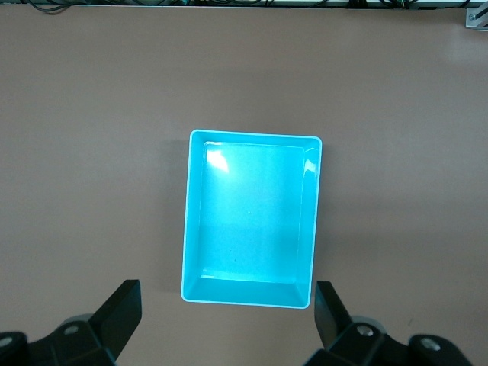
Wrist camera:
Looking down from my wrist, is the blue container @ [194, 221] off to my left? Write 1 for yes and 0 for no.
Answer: 1
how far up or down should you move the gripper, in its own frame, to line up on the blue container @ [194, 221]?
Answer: down 1.9 inches
